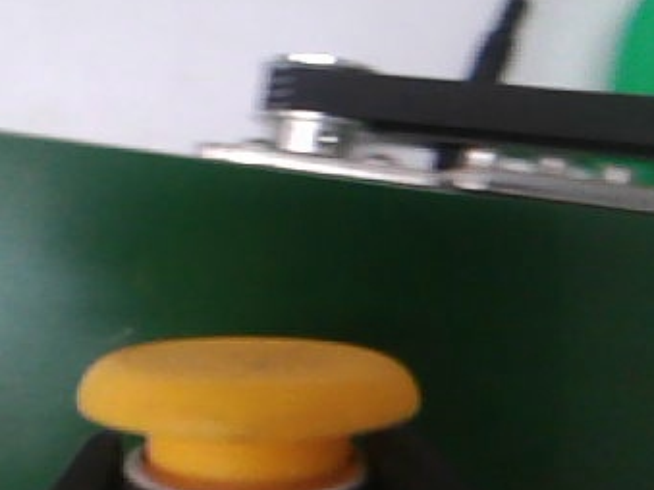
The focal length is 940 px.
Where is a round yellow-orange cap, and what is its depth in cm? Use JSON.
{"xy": [238, 415], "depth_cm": 8.9}
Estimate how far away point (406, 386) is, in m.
0.105
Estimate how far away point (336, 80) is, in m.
0.145
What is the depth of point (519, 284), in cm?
17.7
